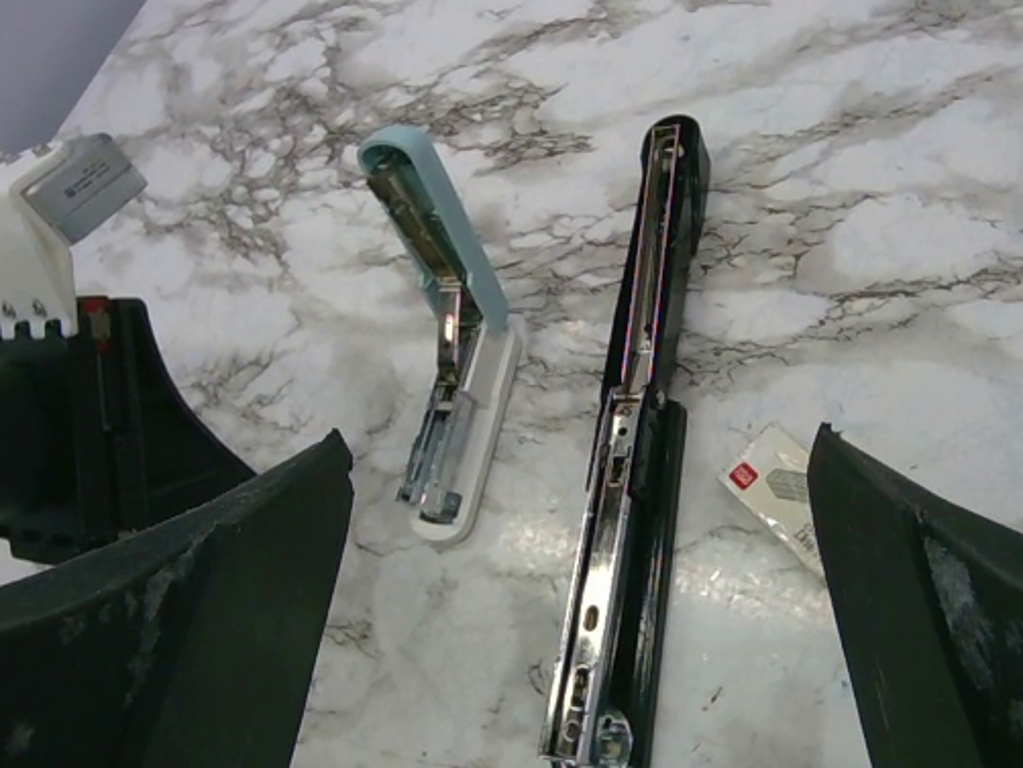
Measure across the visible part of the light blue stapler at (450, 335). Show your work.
Physical size ≈ 16.4 cm
Endpoints: (427, 137), (472, 525)
Apparent size = √((472 - 427)² + (525 - 137)²) = 391 px
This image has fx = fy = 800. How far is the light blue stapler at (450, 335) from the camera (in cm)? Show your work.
Depth = focal length · physical size / apparent size = 800 · 16.4 / 391 = 33.6 cm
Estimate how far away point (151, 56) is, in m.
0.68
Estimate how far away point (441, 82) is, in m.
0.50
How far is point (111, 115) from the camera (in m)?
0.66
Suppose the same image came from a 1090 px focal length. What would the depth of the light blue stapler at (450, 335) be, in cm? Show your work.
Depth = focal length · physical size / apparent size = 1090 · 16.4 / 391 = 45.7 cm
